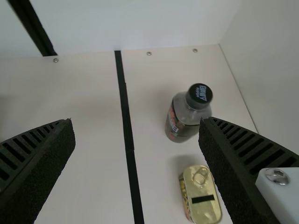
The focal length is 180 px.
Checking: how far is the bottle at (184, 119) from my camera right now (centimetres)? Return JSON.
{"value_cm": 30.9}
Is the spot at (256, 164) located more distant from the camera compared to the spot at (196, 28)? Return JSON.
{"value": false}
How far is it from the bottle at (184, 119) over to the spot at (250, 76) (centimetres)? Return JSON.
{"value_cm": 26.1}
